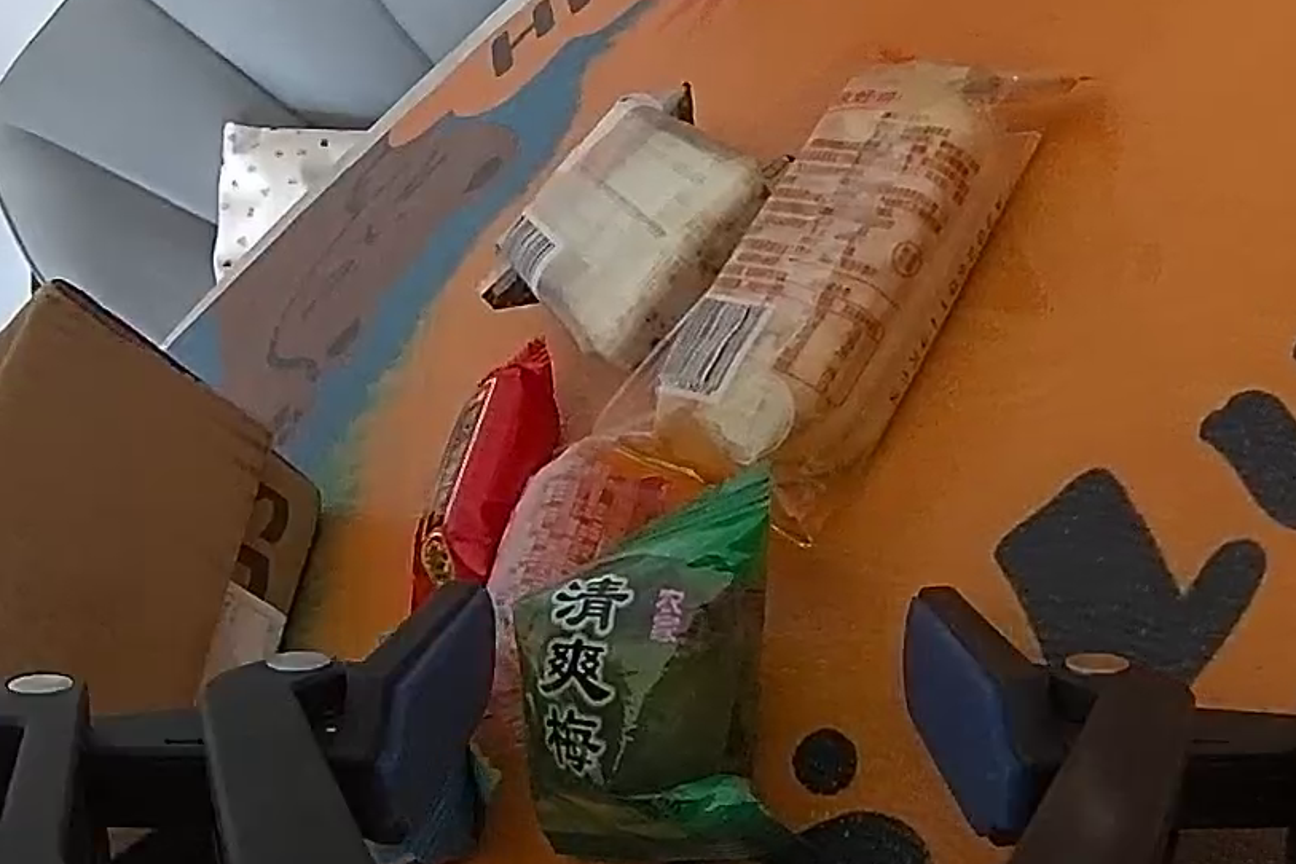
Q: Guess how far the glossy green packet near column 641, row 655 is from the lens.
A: 153 mm.
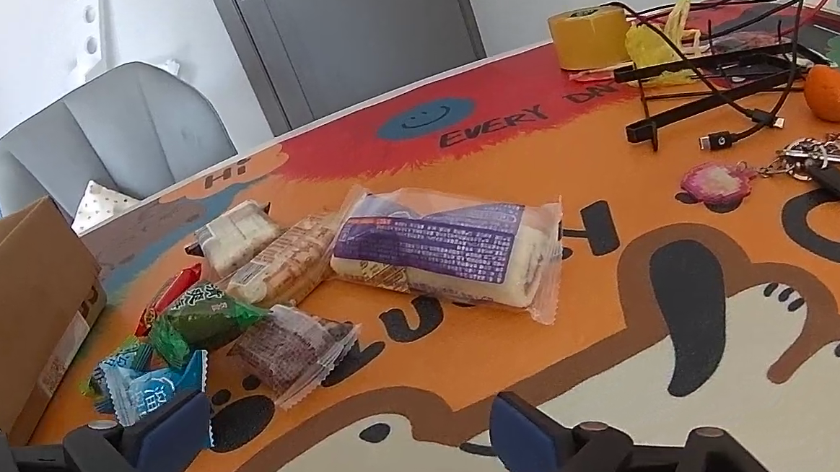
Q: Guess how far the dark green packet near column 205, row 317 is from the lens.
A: 249 mm.
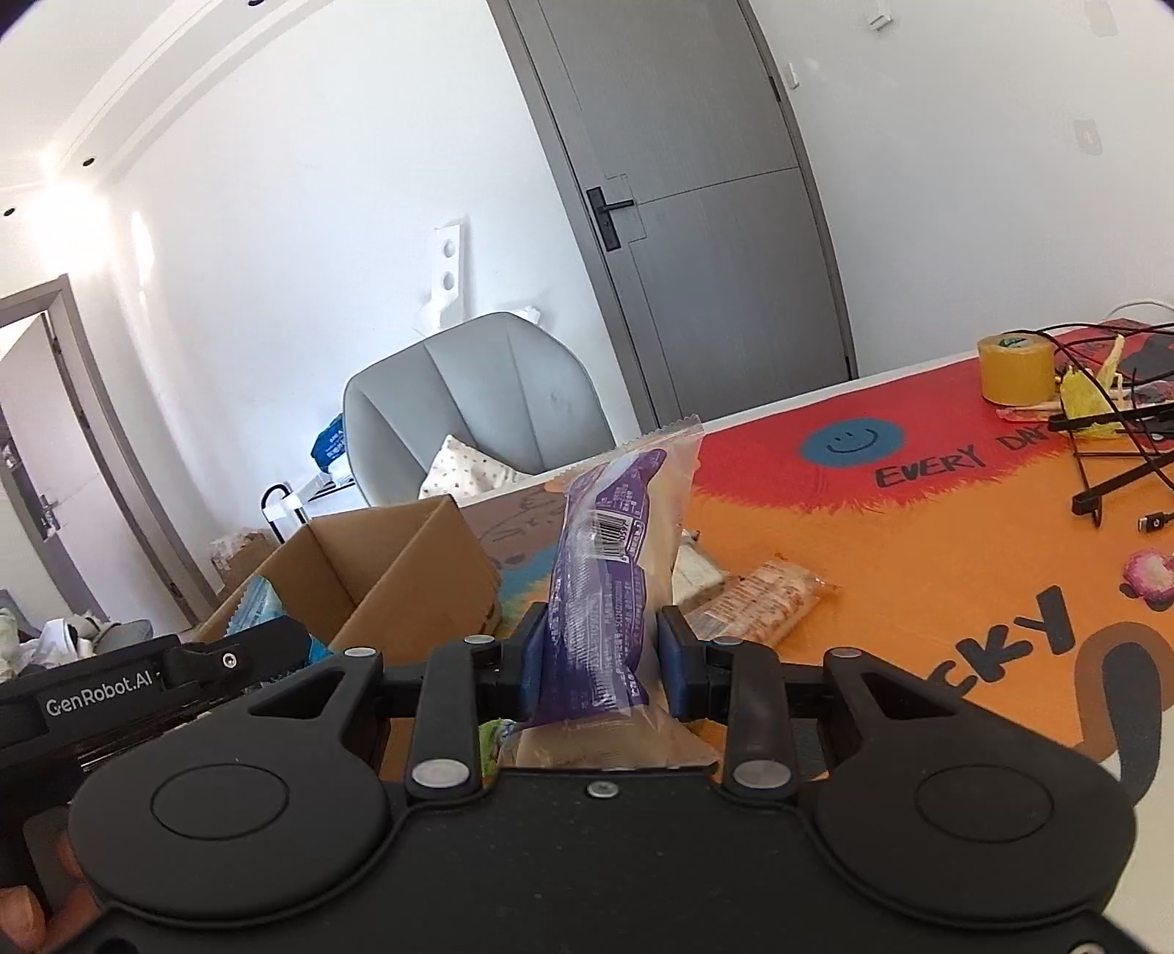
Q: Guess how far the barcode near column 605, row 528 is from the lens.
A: 138 mm.
